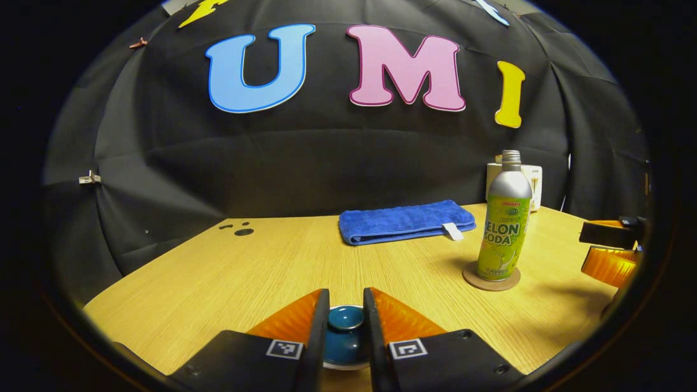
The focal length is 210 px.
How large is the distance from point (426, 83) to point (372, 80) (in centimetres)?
16.1

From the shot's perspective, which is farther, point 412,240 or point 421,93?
point 421,93

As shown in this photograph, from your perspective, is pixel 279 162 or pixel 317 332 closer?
pixel 317 332

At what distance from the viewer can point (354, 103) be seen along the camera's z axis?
1.664 feet

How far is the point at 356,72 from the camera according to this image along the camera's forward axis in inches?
18.77

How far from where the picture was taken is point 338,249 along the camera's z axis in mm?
385

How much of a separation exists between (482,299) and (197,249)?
54.9cm

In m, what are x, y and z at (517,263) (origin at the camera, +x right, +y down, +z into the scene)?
(0.276, 0.123, 0.231)

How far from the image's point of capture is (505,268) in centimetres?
18.8

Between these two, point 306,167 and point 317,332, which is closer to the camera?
point 317,332

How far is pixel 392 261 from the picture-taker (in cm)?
32.3

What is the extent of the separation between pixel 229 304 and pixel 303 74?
0.603 meters

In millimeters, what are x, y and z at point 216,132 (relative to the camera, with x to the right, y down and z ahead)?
(-400, -220, 501)

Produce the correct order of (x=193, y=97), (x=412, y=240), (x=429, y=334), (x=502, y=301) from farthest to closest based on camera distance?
1. (x=193, y=97)
2. (x=412, y=240)
3. (x=502, y=301)
4. (x=429, y=334)

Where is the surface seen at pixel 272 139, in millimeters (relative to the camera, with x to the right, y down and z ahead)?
(-212, -181, 529)

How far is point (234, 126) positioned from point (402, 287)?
60.6 cm

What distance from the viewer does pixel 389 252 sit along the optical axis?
0.358 metres

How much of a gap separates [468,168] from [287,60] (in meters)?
0.682

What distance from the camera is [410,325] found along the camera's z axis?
0.267 feet

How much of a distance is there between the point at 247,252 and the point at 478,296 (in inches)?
16.14

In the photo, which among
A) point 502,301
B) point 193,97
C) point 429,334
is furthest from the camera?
point 193,97

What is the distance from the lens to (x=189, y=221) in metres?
0.561

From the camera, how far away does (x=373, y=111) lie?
20.41 inches
